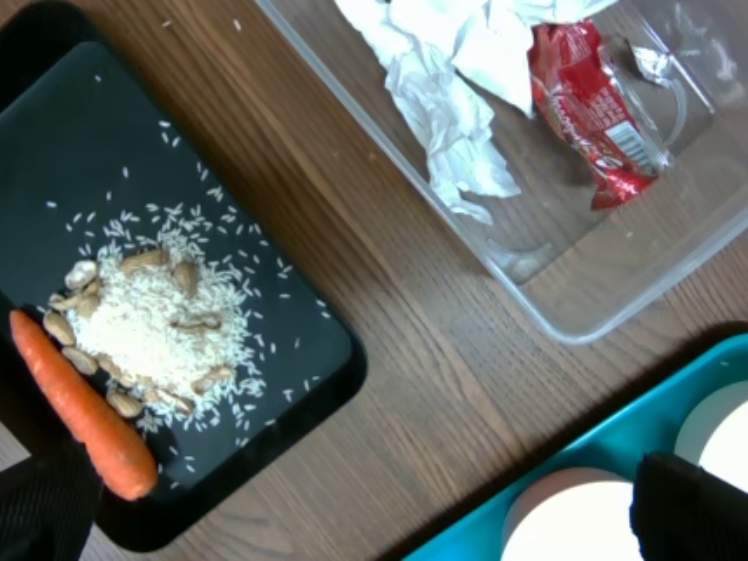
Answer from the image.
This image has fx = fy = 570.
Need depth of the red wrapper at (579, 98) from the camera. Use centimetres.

31.0

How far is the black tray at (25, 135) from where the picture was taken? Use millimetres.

331

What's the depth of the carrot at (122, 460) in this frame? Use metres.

0.326

